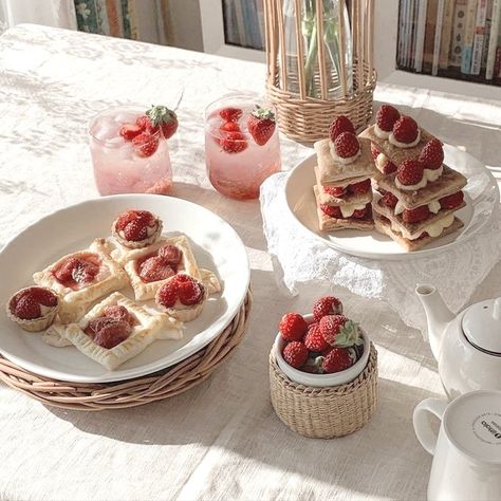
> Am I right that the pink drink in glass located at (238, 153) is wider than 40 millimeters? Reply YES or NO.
YES
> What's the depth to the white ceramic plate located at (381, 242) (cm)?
147.9 centimeters or so.
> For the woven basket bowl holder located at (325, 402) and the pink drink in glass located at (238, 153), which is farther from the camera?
The pink drink in glass is deeper.
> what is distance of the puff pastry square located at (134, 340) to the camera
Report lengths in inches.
I'd estimate 54.1 inches.
